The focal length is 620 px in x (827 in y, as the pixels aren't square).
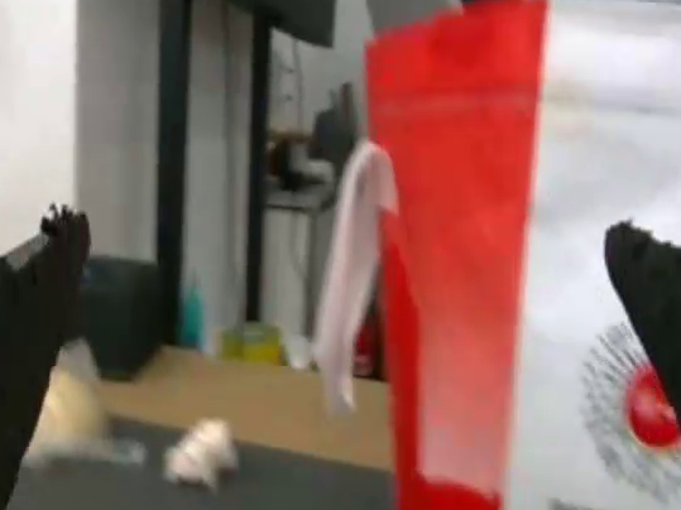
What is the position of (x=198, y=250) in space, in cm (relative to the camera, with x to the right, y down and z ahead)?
(-29.7, -0.7, 126.6)

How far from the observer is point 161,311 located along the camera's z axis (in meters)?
0.839

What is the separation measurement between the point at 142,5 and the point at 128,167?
208 millimetres

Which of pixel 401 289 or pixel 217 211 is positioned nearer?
pixel 401 289

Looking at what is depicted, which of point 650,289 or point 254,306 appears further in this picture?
point 254,306

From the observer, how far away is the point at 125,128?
3.285 ft

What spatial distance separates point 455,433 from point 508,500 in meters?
0.027

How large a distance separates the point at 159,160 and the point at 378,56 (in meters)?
0.766

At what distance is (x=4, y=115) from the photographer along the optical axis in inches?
34.75

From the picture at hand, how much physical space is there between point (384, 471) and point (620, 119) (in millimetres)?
463

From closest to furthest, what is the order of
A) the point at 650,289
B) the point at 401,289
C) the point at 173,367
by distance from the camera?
the point at 650,289
the point at 401,289
the point at 173,367

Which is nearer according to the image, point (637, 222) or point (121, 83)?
point (637, 222)

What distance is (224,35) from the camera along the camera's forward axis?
1.346 meters

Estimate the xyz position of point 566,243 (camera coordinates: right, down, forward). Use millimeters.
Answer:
(74, -3, 209)

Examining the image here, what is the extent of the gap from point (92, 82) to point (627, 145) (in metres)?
0.857

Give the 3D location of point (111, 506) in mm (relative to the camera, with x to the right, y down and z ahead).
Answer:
(-196, 162, 514)

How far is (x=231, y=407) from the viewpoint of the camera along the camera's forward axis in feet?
2.348

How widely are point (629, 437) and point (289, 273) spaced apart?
178.4cm

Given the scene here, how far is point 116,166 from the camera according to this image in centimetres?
98.6

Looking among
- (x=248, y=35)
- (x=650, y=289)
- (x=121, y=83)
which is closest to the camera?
(x=650, y=289)

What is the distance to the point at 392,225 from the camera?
11.23 inches

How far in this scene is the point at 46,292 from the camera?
10.1 cm

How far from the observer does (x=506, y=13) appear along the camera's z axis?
8.42 inches
